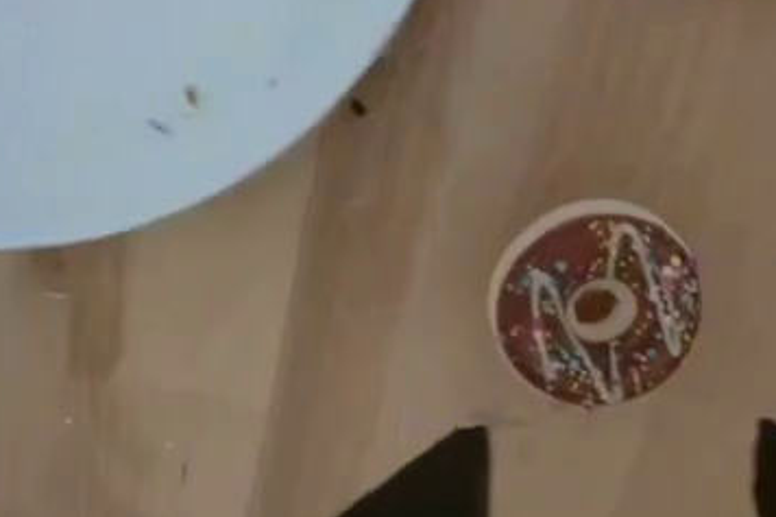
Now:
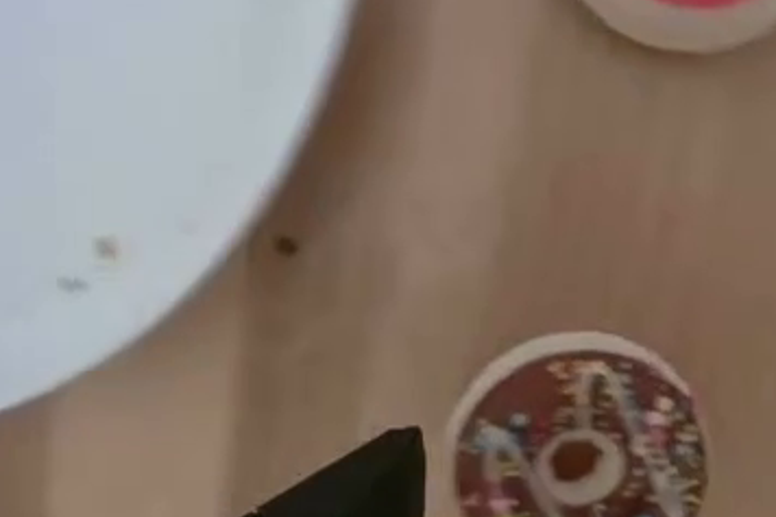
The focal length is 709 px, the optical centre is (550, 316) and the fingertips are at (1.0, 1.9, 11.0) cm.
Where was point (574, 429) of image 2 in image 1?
[601, 278]
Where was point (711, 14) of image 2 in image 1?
out of view
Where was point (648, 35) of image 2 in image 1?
out of view
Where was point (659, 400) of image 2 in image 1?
[672, 257]
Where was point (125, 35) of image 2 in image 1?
out of view
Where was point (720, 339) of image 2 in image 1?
[715, 215]
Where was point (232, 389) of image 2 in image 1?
[301, 236]
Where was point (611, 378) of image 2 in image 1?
[636, 237]
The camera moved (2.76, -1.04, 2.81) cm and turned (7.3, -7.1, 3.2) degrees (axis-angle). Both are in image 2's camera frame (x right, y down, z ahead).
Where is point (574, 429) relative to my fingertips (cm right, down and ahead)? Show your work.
Same point in image 1: (601, 278)
Lens distortion: small
Without the rotation = (601, 278) rotated by (-7.3, 7.1, -3.2) degrees = (691, 363)
Parallax in x = 691 − 574 = 117 px
Pixels from centre = 691 − 550 = 141 px
Depth = (focal length × move right − pixels from centre × move ahead) / parallax = (709 × 2.76 − 141 × 2.81) / 117 = (1956.84 − 396.21) / 117 = 1560.63 / 117 = 13.3 cm
Right of the camera = (x − centre x) × depth / focal length = (574 − 550) × 13.3 / 709 = 0.5 cm
Down from the camera = (y − centre y) × depth / focal length = (429 − 316) × 13.3 / 709 = 2.1 cm
From the fingertips = (right, down, depth) − fingertips = (0.5, 2.1, 13.3) − (1.0, 1.9, 11.0) = (-0.5, 0.2, 2.3) cm
Between the fingers? no
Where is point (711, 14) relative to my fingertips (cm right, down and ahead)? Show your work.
Same point in image 1: out of view, so can't triangulate
Estimated depth ≈ 11.7 cm
Right of the camera = (x − centre x) × depth / focal length = (711 − 550) × 11.7 / 709 = 2.7 cm
Down from the camera = (y − centre y) × depth / focal length = (14 − 316) × 11.7 / 709 = -5.0 cm
From the fingertips = (right, down, depth) − fingertips = (2.7, -5.0, 11.7) − (1.0, 1.9, 11.0) = (1.7, -6.9, 0.7) cm
Between the fingers? no
